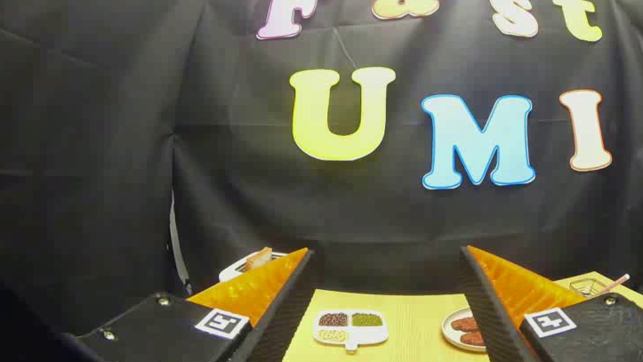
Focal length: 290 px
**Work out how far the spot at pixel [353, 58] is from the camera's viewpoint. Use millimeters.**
804

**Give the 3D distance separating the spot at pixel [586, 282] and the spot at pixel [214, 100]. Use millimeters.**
1323

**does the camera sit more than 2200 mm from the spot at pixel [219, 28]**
No

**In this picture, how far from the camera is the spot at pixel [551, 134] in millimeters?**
647

